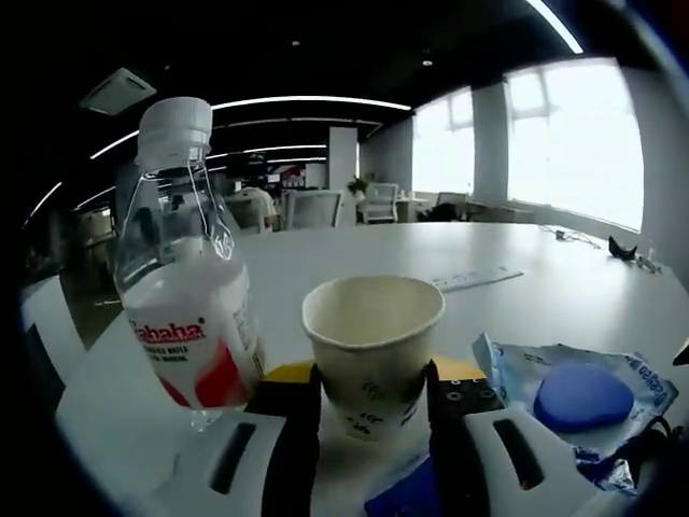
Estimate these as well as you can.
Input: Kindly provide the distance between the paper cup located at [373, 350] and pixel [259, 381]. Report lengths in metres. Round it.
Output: Somewhere around 0.05 metres.
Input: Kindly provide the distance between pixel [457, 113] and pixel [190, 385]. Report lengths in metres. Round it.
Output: Somewhere around 4.02 metres.
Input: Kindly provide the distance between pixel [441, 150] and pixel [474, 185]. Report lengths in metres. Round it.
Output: Somewhere around 1.01 metres.
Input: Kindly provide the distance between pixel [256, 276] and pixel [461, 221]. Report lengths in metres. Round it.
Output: Somewhere around 2.65 metres.
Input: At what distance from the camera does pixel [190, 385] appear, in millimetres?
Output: Somewhere near 54 millimetres.
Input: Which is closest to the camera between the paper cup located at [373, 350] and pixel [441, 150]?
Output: Looks like the paper cup located at [373, 350].
